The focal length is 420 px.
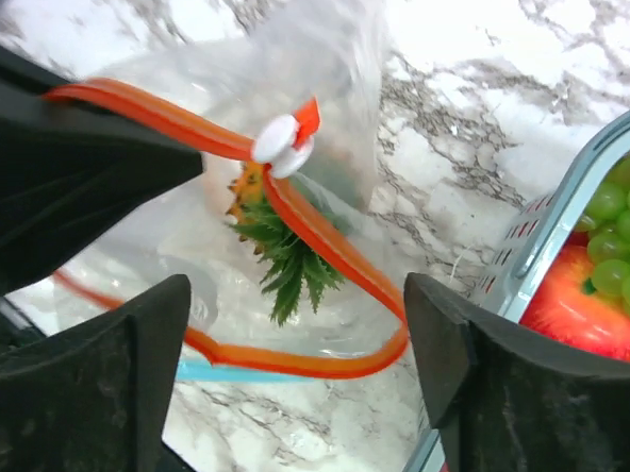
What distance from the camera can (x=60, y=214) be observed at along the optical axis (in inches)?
5.26

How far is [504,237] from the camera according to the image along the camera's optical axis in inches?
14.01

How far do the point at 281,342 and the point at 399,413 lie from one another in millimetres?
121

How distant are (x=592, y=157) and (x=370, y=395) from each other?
267 millimetres

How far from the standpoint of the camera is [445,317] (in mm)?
107

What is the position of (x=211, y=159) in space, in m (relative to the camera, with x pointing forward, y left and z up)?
(0.393, 0.097, 0.071)

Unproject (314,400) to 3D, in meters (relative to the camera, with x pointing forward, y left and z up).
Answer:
(0.381, 0.001, -0.149)

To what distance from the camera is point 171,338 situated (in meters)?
0.131

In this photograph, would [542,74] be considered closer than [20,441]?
No

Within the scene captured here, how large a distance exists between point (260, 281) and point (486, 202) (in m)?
0.213

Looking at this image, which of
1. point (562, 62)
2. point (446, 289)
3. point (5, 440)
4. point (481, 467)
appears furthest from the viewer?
point (562, 62)

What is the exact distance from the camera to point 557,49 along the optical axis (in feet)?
1.155

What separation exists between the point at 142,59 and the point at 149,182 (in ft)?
1.064

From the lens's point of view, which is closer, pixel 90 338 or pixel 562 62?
pixel 90 338

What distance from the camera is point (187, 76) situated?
1.330 ft

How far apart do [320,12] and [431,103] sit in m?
0.135

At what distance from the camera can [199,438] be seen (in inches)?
15.68

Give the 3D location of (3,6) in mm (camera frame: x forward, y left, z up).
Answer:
(441, 333, 245)

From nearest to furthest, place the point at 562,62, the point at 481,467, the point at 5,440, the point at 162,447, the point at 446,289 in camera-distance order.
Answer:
the point at 5,440
the point at 481,467
the point at 446,289
the point at 562,62
the point at 162,447

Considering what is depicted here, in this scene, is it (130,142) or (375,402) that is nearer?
(130,142)

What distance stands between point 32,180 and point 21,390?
0.077 m

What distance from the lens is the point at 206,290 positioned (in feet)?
1.301

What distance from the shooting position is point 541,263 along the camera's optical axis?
0.196 metres
